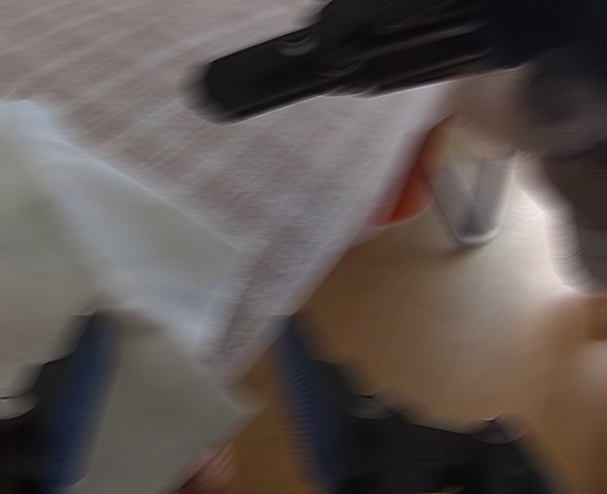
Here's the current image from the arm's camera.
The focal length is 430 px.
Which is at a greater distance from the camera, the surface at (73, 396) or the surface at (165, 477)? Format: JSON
{"answer": "surface at (165, 477)"}

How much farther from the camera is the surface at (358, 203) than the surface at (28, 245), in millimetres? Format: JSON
{"answer_mm": 104}

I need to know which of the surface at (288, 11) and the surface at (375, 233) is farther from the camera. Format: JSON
{"answer": "surface at (375, 233)"}

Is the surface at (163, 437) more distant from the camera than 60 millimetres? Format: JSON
{"answer": true}

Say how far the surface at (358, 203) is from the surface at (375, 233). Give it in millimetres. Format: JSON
{"answer_mm": 559}

